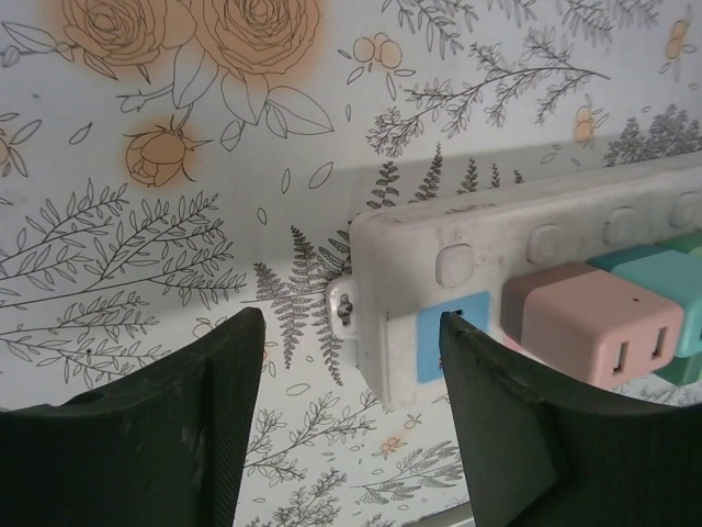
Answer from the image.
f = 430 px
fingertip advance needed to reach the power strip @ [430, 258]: 1.9 cm.
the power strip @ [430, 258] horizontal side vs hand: Right.
